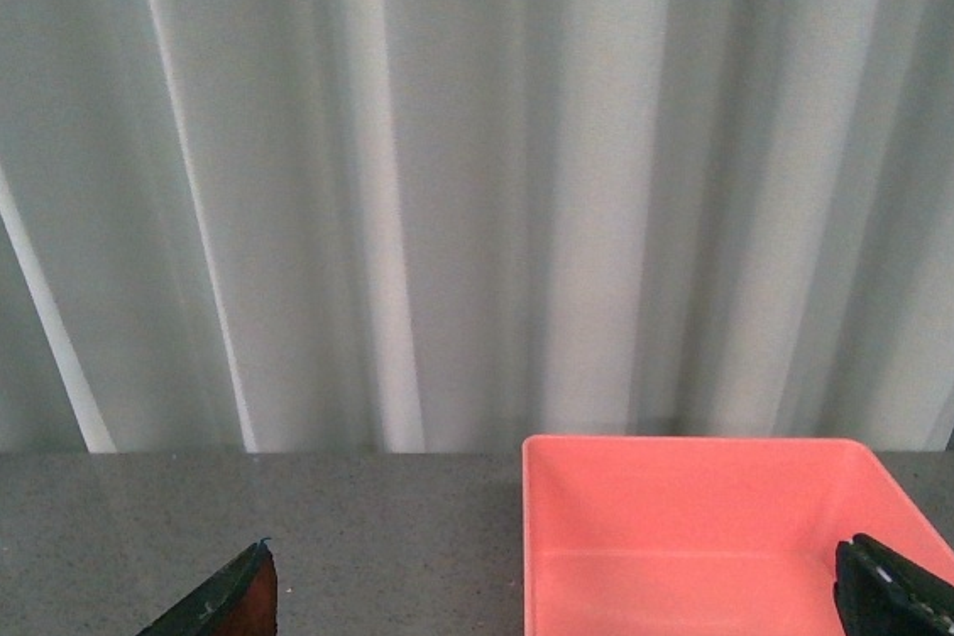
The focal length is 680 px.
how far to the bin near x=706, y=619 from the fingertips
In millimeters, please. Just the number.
422

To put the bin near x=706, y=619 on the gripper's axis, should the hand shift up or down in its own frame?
down

